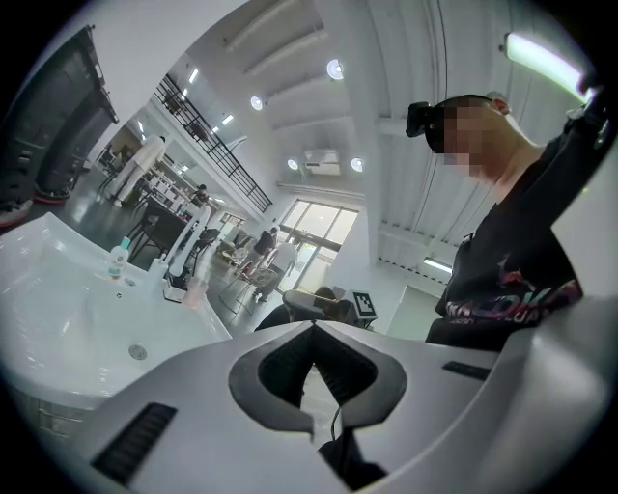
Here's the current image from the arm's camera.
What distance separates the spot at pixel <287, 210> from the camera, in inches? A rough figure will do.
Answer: About 240 in.
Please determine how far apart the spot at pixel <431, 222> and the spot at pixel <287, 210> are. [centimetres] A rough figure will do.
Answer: About 523 cm.
